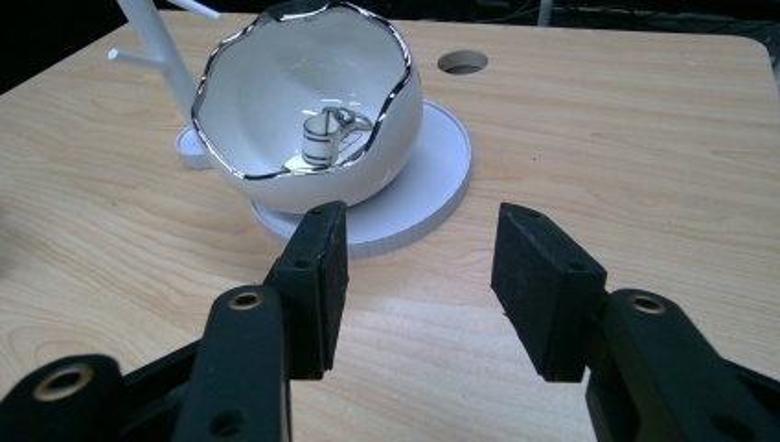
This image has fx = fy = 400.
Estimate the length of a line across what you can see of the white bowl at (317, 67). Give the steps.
Physical size ~ 12.7 cm
Opposite edges: (193, 124), (419, 92)
Size in pixels = sqrt((419 - 193)**2 + (124 - 92)**2) = 228 px
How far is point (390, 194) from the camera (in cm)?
26.7
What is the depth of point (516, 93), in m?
0.350
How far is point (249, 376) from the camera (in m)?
0.054
